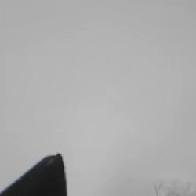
Could you tell me how far apart the spot at 32,183 and the spot at 187,92 really are (meters)?
Answer: 0.398 m.
Could you tell me how far apart the spot at 62,31 and the spot at 66,69 really are (meters)?
Answer: 0.052 m.
Could you tell me how far apart the spot at 127,33 and the spot at 92,123 really are (meters)?
Answer: 0.127 m.
